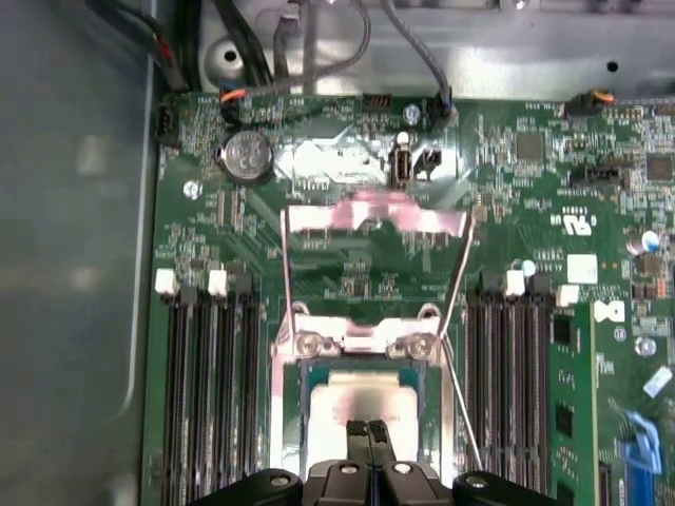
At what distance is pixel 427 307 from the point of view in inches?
6.98

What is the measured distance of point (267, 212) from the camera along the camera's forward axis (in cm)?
18.0

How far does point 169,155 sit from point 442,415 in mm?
160

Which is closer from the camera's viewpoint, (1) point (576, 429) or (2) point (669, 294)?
(1) point (576, 429)

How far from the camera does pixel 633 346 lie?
0.581 feet

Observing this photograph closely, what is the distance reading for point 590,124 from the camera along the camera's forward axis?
0.185 m

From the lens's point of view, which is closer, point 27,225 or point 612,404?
point 27,225

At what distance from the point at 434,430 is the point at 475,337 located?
0.042 m

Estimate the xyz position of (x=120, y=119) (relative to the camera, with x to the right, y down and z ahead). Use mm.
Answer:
(-81, -52, 156)

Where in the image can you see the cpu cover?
[374, 216]

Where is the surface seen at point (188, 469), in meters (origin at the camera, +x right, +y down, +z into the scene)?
(-0.061, 0.087, 0.170)

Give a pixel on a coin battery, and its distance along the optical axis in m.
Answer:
(245, 157), 0.175 m

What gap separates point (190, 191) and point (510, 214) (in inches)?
5.47

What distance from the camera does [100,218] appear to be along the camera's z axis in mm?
145

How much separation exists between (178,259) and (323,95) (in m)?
0.095

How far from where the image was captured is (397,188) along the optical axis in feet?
0.577

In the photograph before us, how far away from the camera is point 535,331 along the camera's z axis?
0.172 meters

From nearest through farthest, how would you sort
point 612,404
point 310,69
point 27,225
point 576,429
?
point 27,225 < point 576,429 < point 612,404 < point 310,69

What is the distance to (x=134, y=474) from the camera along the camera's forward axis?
16.9 centimetres
